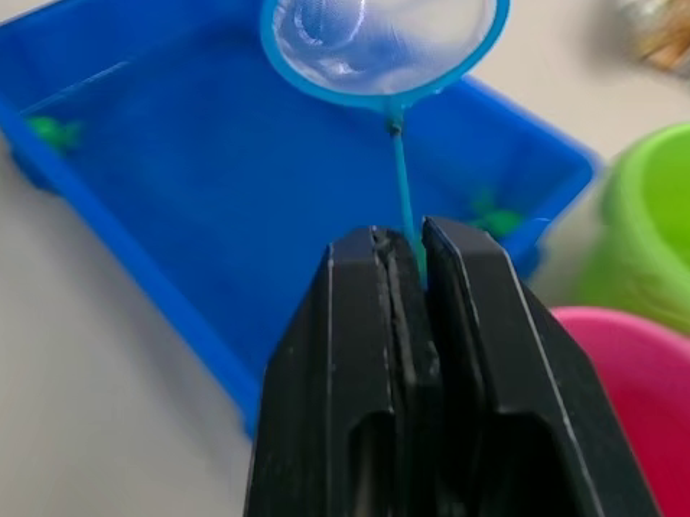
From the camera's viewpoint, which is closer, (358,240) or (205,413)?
(358,240)

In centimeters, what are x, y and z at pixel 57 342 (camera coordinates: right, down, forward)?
(-14.8, 4.3, 29.1)

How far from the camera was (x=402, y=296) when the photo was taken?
0.07 metres

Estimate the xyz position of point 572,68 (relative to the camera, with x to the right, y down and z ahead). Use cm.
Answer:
(16.4, -13.7, 40.3)

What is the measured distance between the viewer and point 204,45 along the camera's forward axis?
0.39 metres

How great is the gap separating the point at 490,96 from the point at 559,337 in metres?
0.24

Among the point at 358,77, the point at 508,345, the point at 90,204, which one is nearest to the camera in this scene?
the point at 508,345

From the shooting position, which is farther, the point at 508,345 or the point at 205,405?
the point at 205,405

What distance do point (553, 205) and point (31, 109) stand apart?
307mm

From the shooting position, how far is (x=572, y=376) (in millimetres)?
61

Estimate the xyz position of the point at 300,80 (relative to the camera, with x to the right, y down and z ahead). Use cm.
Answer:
(-1.3, -5.4, 17.0)

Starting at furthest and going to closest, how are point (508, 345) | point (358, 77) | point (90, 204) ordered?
point (90, 204), point (358, 77), point (508, 345)

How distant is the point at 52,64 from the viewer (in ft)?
1.10

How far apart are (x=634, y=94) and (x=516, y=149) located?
6.65 inches

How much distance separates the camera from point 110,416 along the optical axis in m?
0.27

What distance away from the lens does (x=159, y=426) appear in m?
0.27

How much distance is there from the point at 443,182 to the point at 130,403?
20.0 cm

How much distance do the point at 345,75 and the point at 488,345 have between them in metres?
0.13

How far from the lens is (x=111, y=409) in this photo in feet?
0.89

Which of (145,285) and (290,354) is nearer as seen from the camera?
(290,354)

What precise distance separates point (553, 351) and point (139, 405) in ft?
0.82

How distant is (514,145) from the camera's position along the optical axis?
282mm

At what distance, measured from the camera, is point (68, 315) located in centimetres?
29.9
